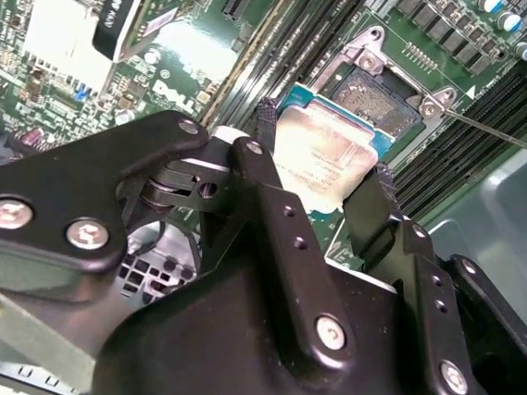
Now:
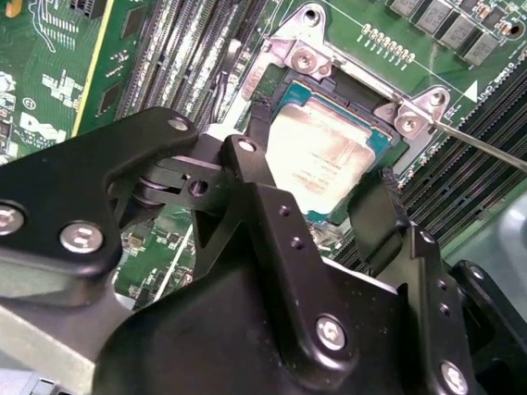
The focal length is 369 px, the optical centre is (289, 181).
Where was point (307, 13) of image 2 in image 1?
[373, 31]
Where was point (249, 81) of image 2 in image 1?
[326, 72]
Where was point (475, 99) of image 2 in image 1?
[473, 97]
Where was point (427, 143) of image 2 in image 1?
[438, 125]
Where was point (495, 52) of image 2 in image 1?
[488, 67]
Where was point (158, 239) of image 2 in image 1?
hidden
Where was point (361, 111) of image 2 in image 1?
[398, 99]
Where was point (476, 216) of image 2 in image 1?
[466, 179]
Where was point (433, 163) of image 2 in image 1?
[440, 139]
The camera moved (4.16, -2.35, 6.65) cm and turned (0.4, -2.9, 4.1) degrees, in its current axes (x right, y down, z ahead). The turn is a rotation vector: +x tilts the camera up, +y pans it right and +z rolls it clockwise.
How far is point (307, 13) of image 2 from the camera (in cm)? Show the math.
Match in image 1: (373, 31)
Lens distortion: small
With the camera's turn undone = (373, 31) rotated by (-0.4, 2.9, -4.1) degrees = (382, 26)
Shift in x = 382 − 307 = 75 px
Pixels from centre = 382 − 289 = 93 px
Depth = (focal length × move right − pixels from centre × move ahead) / shift = (369 × 4.16 − 93 × 6.65) / 75 = (1535.04 − 618.45) / 75 = 916.59 / 75 = 12.2 cm
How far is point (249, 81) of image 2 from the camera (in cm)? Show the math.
Match in image 1: (326, 72)
Lens distortion: small
With the camera's turn undone = (326, 72) rotated by (-0.4, 2.9, -4.1) degrees = (337, 71)
Shift in x = 337 − 249 = 88 px
Pixels from centre = 337 − 289 = 48 px
Depth = (focal length × move right − pixels from centre × move ahead) / shift = (369 × 4.16 − 48 × 6.65) / 88 = (1535.04 − 319.2) / 88 = 1215.84 / 88 = 13.8 cm
